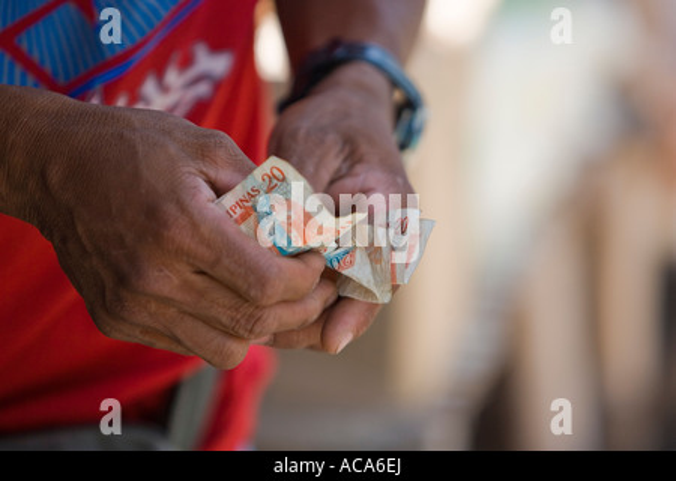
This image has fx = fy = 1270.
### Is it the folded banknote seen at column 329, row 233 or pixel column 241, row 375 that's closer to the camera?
folded banknote seen at column 329, row 233

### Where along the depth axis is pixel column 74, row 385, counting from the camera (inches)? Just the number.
31.0

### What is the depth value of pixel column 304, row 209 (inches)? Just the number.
25.8

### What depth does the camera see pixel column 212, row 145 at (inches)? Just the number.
24.7

